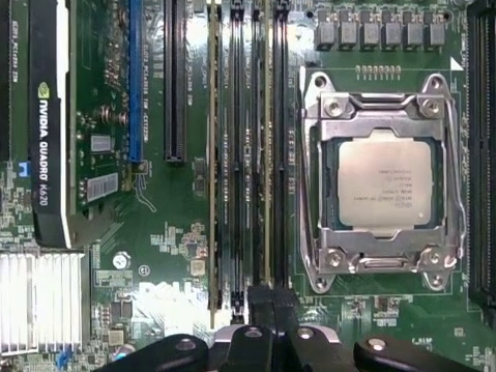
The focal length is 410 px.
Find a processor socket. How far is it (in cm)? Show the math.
Position in the image: (386, 183)
Opposite edges: (379, 93), (382, 272)
Apparent size = √((382 - 379)² + (272 - 93)²) = 179 px
True size ≈ 8.3 cm
Distance = focal length × true size / apparent size = 410 × 8.3 / 179 = 19.0 cm
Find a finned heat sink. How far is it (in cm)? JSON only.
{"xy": [30, 298], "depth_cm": 17.8}
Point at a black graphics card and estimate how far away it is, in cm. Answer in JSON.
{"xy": [50, 102], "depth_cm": 12.1}
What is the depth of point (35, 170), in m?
0.121
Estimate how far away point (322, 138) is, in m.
0.187
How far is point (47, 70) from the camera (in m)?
0.121
